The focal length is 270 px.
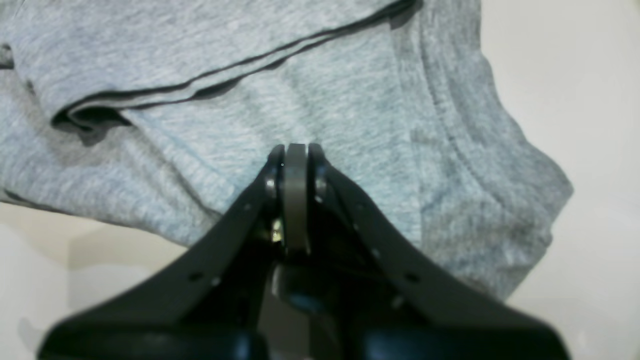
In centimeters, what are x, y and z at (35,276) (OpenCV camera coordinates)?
(-11.5, 3.9, 10.9)

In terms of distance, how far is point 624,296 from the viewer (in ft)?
0.34

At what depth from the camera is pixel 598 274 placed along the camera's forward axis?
0.345 feet

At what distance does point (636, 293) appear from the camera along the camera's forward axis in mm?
103

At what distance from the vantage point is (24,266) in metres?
0.11

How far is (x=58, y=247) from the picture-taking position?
0.11 metres

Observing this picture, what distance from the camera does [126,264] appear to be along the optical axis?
0.358 ft

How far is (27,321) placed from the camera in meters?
0.11

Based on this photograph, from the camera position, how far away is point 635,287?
0.10 m

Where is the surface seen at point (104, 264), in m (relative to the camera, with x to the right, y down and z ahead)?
(-0.087, 0.034, 0.110)

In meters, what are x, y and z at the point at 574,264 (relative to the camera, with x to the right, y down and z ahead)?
(0.100, 0.033, 0.107)

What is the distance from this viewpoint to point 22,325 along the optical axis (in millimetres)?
108
